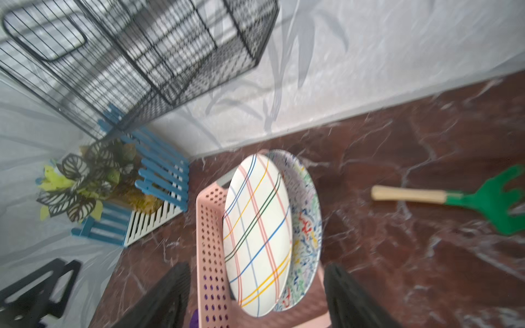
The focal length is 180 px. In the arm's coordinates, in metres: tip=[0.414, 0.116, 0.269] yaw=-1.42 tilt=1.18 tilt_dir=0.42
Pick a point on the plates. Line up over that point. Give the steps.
Plates: pixel (255, 227)
Where the gripper would land: (354, 299)
Error right in the picture ≈ -0.128 m
Error up in the picture ≈ 0.101 m
Picture right, in the arm's axes = (cos(yaw), sin(yaw)) = (cos(-1.42), sin(-1.42)) = (0.150, -0.989)
Picture up, in the arm's axes = (-sin(yaw), cos(yaw)) = (0.989, 0.150)
Move = error right × picture right + error up × picture up = -0.128 × (0.150, -0.989) + 0.101 × (0.989, 0.150) = (0.081, 0.142) m
Goal = tip + move = (0.414, 0.116) + (0.081, 0.142) = (0.495, 0.258) m
Distance to move = √(0.081² + 0.142²) = 0.163 m
Lined up before the move (within 0.02 m)? 0.163 ≥ 0.02, so no
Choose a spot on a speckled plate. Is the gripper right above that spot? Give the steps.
Speckled plate: pixel (305, 215)
Where the gripper would land: (354, 299)
Error right in the picture ≈ -0.024 m
Error up in the picture ≈ 0.091 m
Picture right, in the arm's axes = (cos(yaw), sin(yaw)) = (cos(-1.42), sin(-1.42)) = (0.150, -0.989)
Picture up, in the arm's axes = (-sin(yaw), cos(yaw)) = (0.989, 0.150)
Move = error right × picture right + error up × picture up = -0.024 × (0.150, -0.989) + 0.091 × (0.989, 0.150) = (0.086, 0.037) m
Goal = tip + move = (0.414, 0.116) + (0.086, 0.037) = (0.500, 0.153) m
Distance to move = √(0.086² + 0.037²) = 0.094 m
Lined up (within 0.02 m)? 0.094 ≥ 0.02, so no
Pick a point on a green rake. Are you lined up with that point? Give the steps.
Green rake: pixel (454, 199)
Where the gripper would land: (354, 299)
Error right in the picture ≈ 0.163 m
Error up in the picture ≈ 0.107 m
Picture right, in the arm's axes = (cos(yaw), sin(yaw)) = (cos(-1.42), sin(-1.42)) = (0.150, -0.989)
Picture up, in the arm's axes = (-sin(yaw), cos(yaw)) = (0.989, 0.150)
Move = error right × picture right + error up × picture up = 0.163 × (0.150, -0.989) + 0.107 × (0.989, 0.150) = (0.130, -0.145) m
Goal = tip + move = (0.414, 0.116) + (0.130, -0.145) = (0.544, -0.029) m
Distance to move = √(0.130² + (-0.145)²) = 0.195 m
Lined up (within 0.02 m)? 0.195 ≥ 0.02, so no
